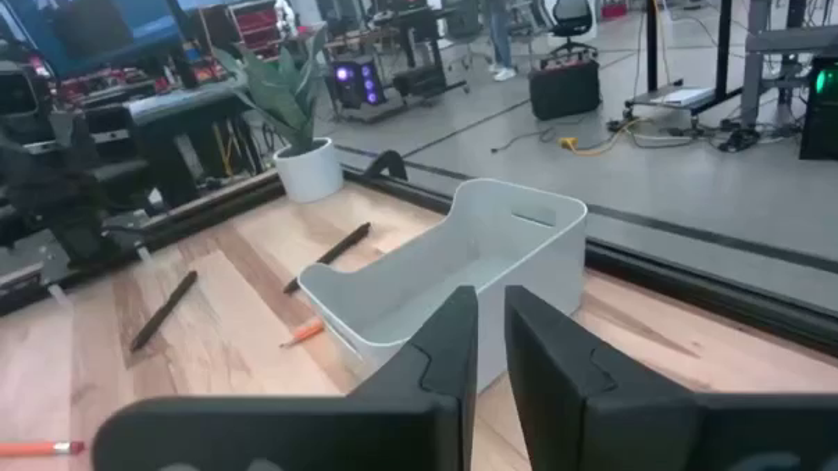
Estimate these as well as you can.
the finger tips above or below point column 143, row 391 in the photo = above
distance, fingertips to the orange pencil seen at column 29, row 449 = 43.3 centimetres
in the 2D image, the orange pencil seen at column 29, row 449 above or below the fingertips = below
